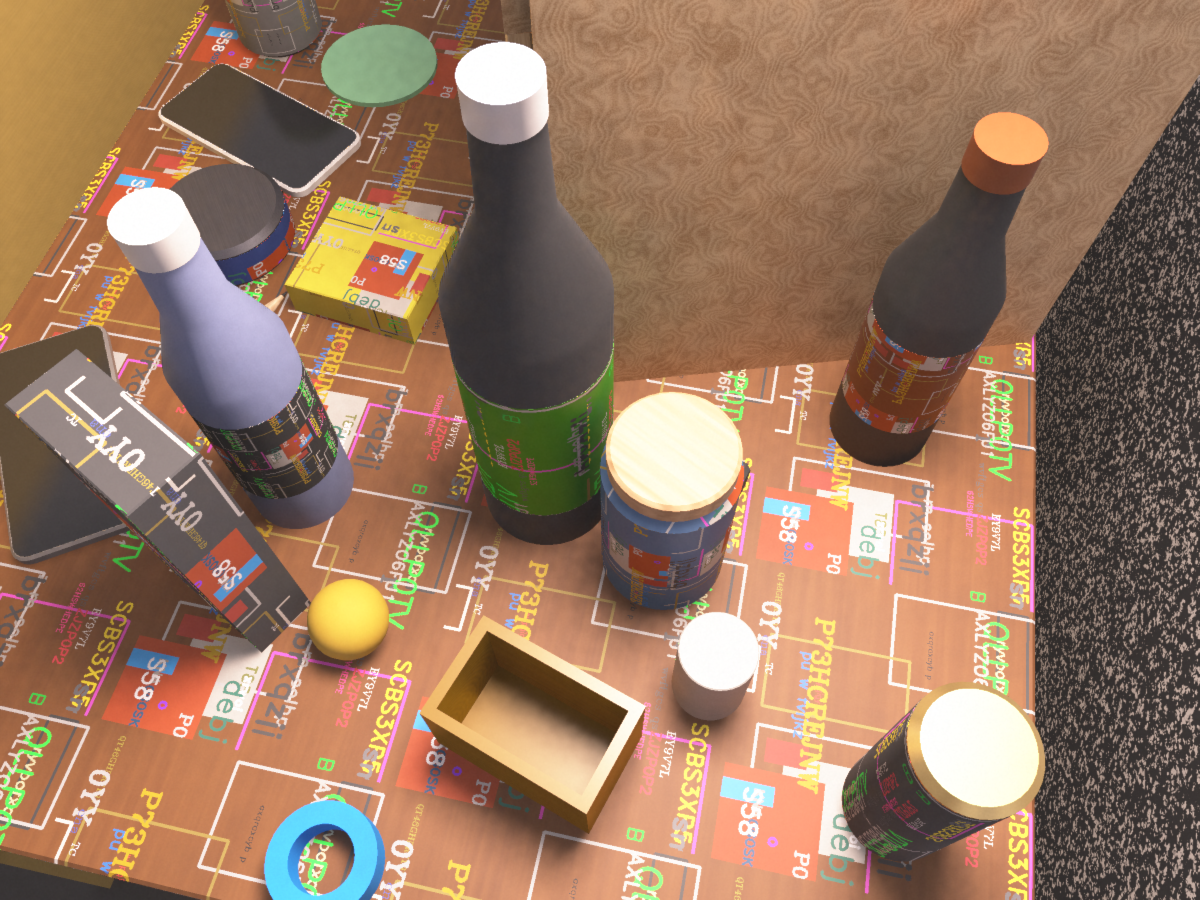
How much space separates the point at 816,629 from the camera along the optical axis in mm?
547

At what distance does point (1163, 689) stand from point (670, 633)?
445mm

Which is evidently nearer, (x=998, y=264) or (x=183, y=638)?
(x=998, y=264)

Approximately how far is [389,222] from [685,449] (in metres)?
0.306

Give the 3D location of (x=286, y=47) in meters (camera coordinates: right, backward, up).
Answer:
(-0.242, -0.765, 0.310)

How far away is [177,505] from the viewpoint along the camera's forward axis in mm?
412

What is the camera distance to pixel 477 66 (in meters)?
0.330

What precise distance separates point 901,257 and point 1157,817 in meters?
0.510

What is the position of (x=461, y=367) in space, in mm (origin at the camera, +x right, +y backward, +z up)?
(-61, -438, 36)

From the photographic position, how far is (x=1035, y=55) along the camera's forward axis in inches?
17.13

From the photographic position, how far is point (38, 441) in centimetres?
60.0

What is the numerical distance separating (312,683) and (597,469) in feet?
0.632

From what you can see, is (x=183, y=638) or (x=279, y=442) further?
(x=183, y=638)

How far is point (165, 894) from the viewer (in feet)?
4.166

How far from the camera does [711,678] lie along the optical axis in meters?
0.476

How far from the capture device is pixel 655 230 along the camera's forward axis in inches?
19.98

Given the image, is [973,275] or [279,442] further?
[279,442]
